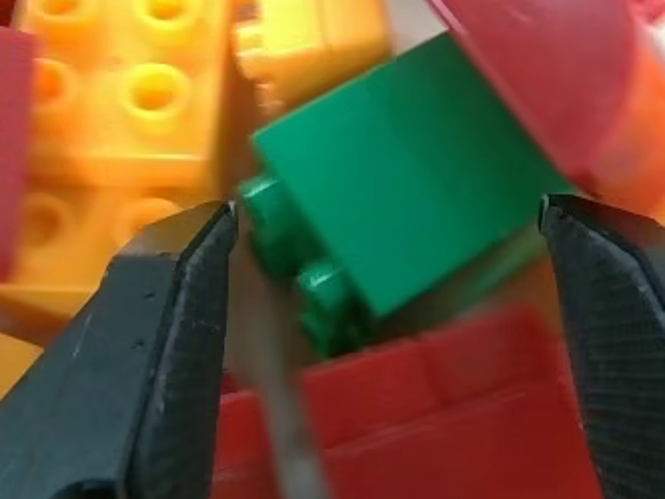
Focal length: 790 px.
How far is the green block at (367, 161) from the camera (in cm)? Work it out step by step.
True span: about 3.1 cm
Opposite edges: (321, 96), (449, 274)
Span in pixels = sqrt((449 - 321)^2 + (274 - 96)^2) = 219 px
Depth = focal length * true span / span in pixels = 790 * 3.1 / 219 = 11.2 cm
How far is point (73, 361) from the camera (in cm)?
6.5
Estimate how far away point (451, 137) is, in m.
0.108
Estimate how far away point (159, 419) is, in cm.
6.2
